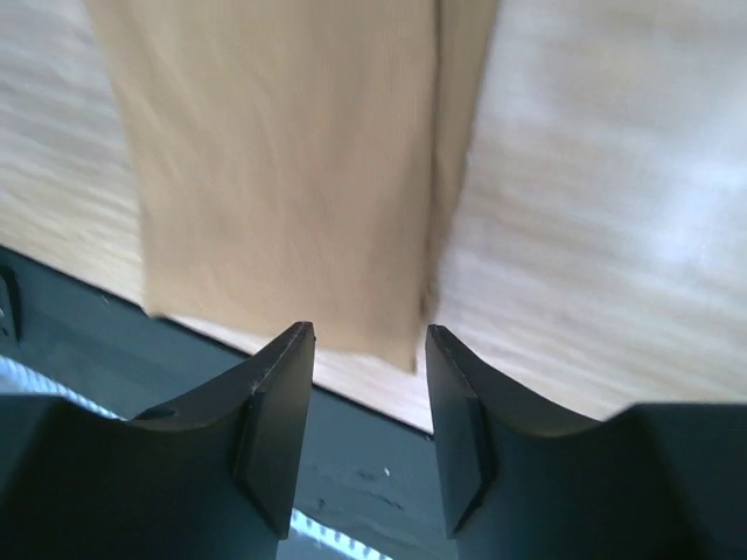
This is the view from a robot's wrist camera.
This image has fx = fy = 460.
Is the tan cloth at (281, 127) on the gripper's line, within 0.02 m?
Nope
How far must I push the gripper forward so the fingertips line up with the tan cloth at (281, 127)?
The forward offset of the tan cloth at (281, 127) from the gripper's fingertips along the approach axis is 11.3 cm.
